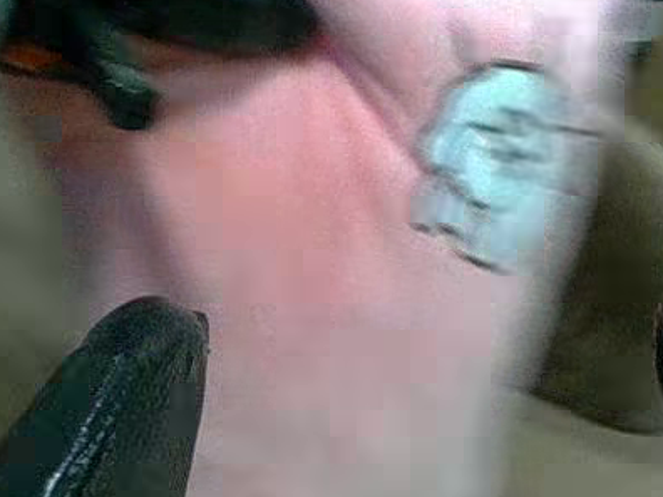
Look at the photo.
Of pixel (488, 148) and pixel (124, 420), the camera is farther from pixel (488, 148).
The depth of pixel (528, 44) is 10.7 inches.
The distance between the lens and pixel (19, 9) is 6.7 inches.
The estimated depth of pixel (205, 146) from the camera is 9.6 inches.
